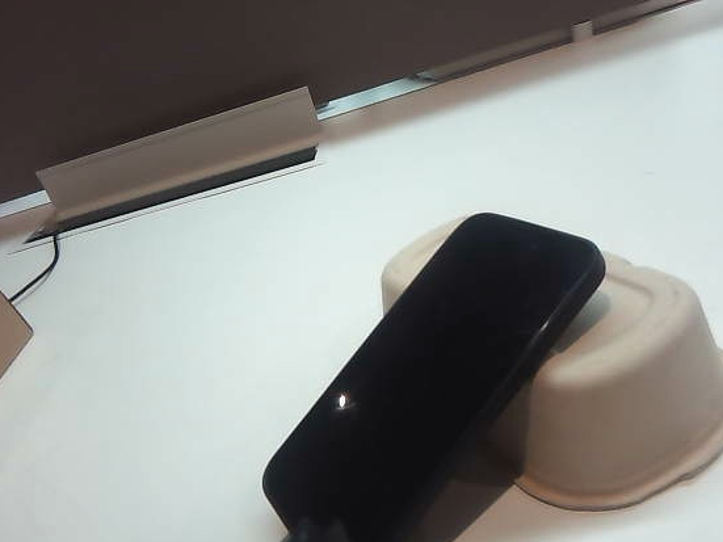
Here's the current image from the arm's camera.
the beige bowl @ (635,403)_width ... 7.4 centimeters
